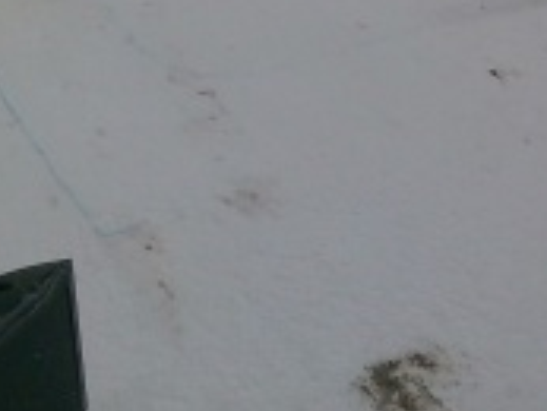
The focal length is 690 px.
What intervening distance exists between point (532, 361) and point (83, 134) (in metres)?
0.148

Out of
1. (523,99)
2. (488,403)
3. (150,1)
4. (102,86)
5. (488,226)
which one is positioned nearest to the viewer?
(488,403)

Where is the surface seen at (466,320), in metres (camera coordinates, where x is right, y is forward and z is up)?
(0.051, 0.176, -0.030)

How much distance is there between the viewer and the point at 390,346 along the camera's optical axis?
16.8cm

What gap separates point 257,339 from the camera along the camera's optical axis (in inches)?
6.55

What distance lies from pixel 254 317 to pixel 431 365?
1.79 inches

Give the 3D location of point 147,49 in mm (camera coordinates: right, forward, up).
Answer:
(-46, 262, 57)

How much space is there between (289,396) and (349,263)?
4.7 centimetres

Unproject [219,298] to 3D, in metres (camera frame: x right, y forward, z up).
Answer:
(-0.014, 0.175, -0.024)

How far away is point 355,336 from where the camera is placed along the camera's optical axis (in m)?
0.170

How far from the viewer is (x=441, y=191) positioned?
21.5 centimetres

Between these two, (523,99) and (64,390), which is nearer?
(64,390)

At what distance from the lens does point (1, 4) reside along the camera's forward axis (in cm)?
27.4

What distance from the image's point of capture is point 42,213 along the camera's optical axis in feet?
0.629

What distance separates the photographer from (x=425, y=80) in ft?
0.865

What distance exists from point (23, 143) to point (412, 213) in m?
0.120

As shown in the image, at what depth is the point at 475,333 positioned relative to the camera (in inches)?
6.84

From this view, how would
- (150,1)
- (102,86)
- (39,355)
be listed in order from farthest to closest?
(150,1), (102,86), (39,355)

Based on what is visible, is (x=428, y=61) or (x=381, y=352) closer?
(x=381, y=352)

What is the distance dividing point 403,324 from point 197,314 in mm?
52

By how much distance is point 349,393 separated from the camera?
0.514ft

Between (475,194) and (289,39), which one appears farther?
(289,39)
